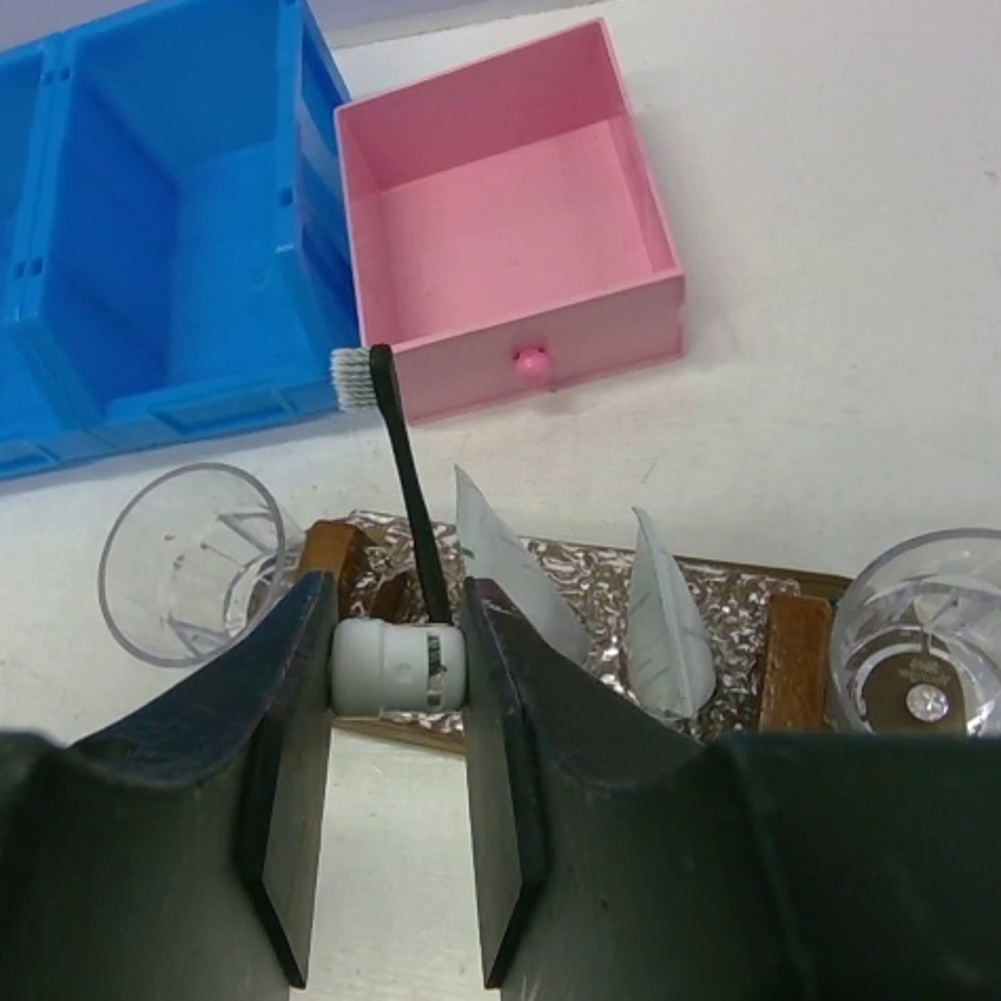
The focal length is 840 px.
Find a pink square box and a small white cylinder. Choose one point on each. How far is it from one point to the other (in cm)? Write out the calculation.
Pink square box: pixel (518, 269), depth ~ 46.5 cm
Small white cylinder: pixel (387, 666), depth ~ 12.6 cm
Gap across the image ~ 16.4 cm
Depth gap = 46.5 - 12.6 = 33.9 cm
Distance = sqrt(gap across the image**2 + depth gap**2) = sqrt(16.4**2 + 33.9**2) = 37.7 cm
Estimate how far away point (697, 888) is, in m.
0.04
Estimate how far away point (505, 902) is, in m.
0.08
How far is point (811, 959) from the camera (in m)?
0.03
